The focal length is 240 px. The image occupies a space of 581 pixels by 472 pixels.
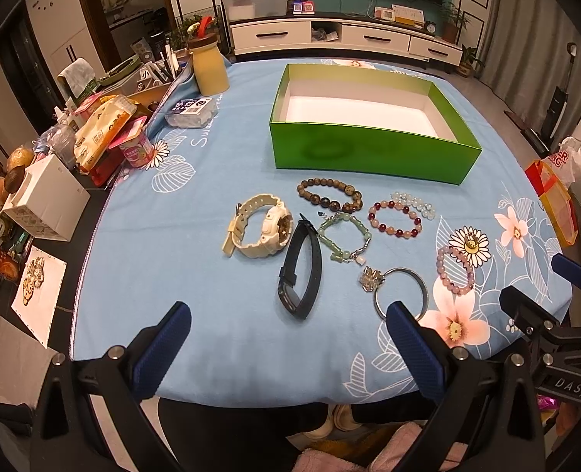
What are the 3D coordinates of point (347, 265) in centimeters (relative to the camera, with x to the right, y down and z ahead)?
(5.8, 3.0, 23.5)

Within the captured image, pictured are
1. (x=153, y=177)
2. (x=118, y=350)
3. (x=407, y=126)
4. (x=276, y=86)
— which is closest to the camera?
(x=118, y=350)

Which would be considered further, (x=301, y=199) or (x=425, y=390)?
(x=301, y=199)

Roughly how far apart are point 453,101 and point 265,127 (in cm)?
47.8

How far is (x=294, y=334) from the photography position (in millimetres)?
204

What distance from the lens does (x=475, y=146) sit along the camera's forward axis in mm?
228

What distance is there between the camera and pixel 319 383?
0.588 feet

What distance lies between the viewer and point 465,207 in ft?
0.863

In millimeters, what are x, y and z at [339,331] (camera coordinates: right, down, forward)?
(45, 88, 203)

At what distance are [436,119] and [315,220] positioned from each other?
309 millimetres

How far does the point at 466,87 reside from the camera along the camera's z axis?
4.666 ft

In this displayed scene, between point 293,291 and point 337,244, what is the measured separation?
0.226ft

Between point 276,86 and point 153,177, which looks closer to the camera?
point 153,177

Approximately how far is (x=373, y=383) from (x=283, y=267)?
140 millimetres

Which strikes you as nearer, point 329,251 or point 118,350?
point 118,350

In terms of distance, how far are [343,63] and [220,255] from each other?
0.567 meters

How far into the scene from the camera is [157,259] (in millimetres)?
246

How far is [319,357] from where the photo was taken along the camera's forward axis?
0.192m

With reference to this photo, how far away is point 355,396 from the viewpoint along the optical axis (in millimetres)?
173

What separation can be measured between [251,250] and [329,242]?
80mm

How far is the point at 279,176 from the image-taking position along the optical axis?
0.296 metres

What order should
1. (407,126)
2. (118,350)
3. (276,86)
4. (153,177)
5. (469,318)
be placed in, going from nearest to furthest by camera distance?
(118,350)
(469,318)
(153,177)
(407,126)
(276,86)

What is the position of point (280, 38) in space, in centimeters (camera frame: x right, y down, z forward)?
(-7.4, -149.4, 133.5)
